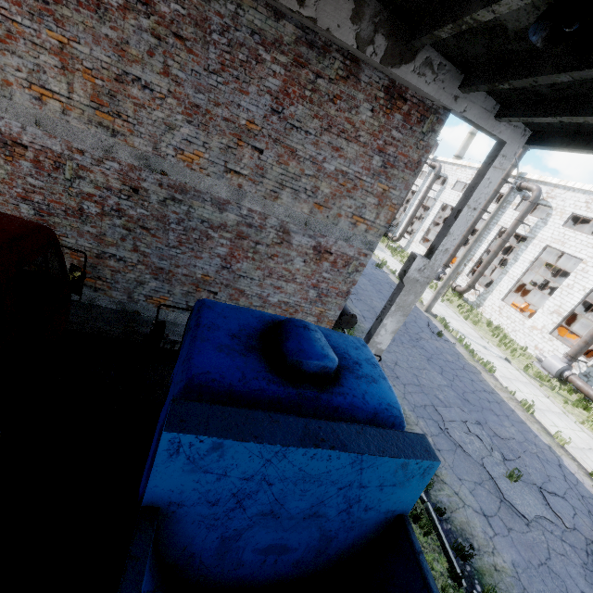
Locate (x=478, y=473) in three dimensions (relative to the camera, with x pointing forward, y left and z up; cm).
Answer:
(874, -537, -523)

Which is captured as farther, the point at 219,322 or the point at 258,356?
the point at 219,322

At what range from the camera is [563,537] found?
26.1 ft

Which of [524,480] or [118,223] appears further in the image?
[524,480]

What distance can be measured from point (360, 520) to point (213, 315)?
2865mm

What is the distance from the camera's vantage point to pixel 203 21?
4.95 m

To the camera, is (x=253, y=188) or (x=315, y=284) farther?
(x=315, y=284)

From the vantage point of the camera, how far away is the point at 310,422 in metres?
2.92

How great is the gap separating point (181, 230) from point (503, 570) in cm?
1032

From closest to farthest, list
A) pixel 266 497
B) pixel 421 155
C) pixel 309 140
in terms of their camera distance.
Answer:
pixel 266 497, pixel 309 140, pixel 421 155

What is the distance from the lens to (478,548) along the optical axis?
6.71 meters

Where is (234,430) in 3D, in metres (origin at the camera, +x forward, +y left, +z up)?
(2.51, 0.52, -1.13)

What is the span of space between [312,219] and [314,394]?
15.2 feet

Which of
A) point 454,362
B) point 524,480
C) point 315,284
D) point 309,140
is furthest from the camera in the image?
point 454,362

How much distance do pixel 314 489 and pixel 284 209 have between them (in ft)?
17.9

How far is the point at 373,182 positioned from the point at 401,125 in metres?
1.20

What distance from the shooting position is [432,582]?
113 inches

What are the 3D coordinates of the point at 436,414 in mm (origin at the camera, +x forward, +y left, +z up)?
(10445, -4945, -4162)

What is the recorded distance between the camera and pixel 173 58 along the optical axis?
5133 mm

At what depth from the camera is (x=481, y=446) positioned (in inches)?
390

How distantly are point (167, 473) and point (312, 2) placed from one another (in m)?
6.36

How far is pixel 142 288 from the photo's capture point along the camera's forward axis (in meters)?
7.17

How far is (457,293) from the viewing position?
27219 millimetres
